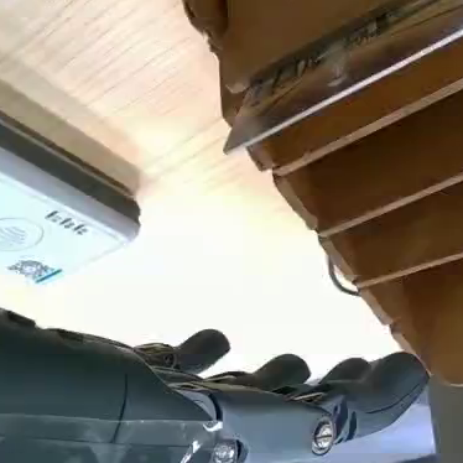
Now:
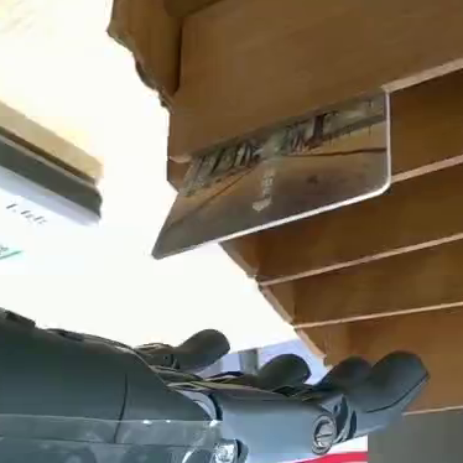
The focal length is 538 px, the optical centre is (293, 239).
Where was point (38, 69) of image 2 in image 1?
[77, 66]
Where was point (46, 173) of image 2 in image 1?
[85, 181]
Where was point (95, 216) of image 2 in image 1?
[134, 223]
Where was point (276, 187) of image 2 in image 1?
[348, 67]
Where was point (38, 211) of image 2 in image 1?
[78, 218]
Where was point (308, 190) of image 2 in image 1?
[386, 54]
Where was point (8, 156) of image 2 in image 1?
[48, 162]
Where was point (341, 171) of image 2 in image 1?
[418, 33]
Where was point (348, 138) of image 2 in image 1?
[415, 17]
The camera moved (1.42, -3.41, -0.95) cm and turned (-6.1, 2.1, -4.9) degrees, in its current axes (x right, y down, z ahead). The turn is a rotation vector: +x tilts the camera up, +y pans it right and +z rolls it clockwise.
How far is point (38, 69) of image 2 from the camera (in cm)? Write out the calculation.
Same point in image 1: (77, 66)
Lens distortion: small
With the camera's turn undone = (77, 66) rotated by (6.1, -2.1, 4.9) degrees = (63, -23)
Shift in y = -23 - 69 = -92 px
Pixels from centre = -23 - 239 = -262 px
Depth = (focal length × move down - pixels from centre × move ahead) / shift = (538 × (-3.41) - (-262) × (-0.95)) / (-92) = (-1834.58 - 248.9) / (-92) = -2083.48 / (-92) = 22.6 cm
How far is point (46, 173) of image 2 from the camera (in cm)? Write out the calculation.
Same point in image 1: (85, 181)
Lens distortion: small
With the camera's turn undone = (85, 181) rotated by (6.1, -2.1, 4.9) degrees = (66, 102)
Shift in y = 102 - 173 = -71 px
Pixels from centre = 102 - 239 = -137 px
Depth = (focal length × move down - pixels from centre × move ahead) / shift = (538 × (-3.41) - (-137) × (-0.95)) / (-71) = (-1834.58 - 130.15) / (-71) = -1964.73 / (-71) = 27.7 cm
